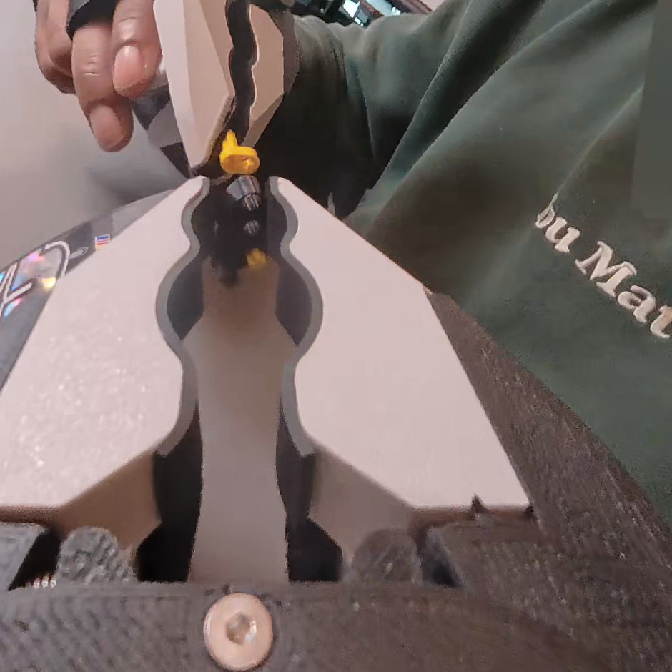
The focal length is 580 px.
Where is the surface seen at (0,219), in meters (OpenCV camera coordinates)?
(-0.143, -0.048, 0.219)

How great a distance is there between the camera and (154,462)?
0.07 meters

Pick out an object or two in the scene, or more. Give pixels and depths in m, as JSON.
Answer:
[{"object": "small black-and-yellow lego sub-assembly", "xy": [236, 224], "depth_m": 0.147}, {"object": "yellow connector", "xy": [236, 155], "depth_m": 0.161}]

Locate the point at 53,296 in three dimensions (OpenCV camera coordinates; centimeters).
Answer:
(-4.7, -0.6, 8.8)

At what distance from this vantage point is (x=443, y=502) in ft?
0.23

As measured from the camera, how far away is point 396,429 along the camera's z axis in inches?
3.07

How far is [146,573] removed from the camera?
17.5cm

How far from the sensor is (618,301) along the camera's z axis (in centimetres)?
25.9

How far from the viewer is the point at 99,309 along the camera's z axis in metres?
0.09

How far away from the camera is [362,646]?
2.19 inches

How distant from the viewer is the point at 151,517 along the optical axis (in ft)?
0.24
